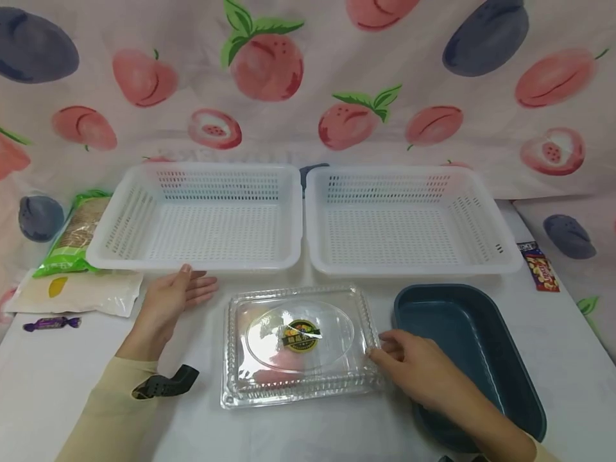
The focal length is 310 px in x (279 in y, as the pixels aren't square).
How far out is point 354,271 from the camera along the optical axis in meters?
0.60

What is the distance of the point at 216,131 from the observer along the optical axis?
0.56m

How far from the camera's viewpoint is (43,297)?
530 mm

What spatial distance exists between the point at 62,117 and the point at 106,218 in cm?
19.4

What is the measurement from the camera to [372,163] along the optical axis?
0.64 meters

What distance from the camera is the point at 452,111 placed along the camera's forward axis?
0.53 meters

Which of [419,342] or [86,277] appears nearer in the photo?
[419,342]

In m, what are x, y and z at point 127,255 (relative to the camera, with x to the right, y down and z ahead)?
(-0.339, 0.051, 0.567)

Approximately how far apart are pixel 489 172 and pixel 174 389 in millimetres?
708

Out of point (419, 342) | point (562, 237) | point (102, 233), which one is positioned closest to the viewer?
point (419, 342)

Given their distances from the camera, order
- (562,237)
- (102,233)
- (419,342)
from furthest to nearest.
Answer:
(562,237), (102,233), (419,342)

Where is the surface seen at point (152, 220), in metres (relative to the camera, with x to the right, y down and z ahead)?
(-0.329, -0.025, 0.640)

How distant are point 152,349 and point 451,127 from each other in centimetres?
62.0

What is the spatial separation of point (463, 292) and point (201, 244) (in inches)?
19.50

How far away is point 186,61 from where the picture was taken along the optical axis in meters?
0.44

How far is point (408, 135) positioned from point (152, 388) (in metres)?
0.60

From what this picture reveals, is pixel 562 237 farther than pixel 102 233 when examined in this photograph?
Yes

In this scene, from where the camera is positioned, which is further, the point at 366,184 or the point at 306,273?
the point at 366,184

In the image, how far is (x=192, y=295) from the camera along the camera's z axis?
488 millimetres

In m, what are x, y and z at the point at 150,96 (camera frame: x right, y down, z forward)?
(-0.238, -0.225, 0.458)

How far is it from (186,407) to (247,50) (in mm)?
582

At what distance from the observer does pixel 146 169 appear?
24.47 inches

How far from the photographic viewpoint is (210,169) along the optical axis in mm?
640
